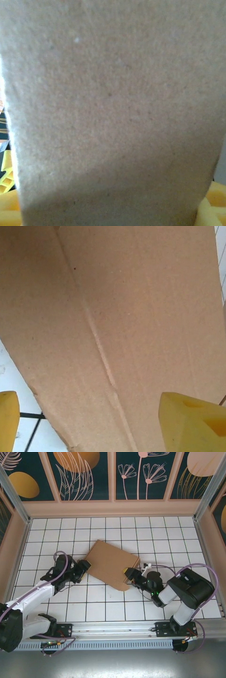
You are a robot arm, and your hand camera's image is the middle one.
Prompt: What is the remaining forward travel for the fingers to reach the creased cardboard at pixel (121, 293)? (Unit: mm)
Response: 77 millimetres

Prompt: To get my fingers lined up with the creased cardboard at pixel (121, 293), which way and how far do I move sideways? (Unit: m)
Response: Right by 0.022 metres

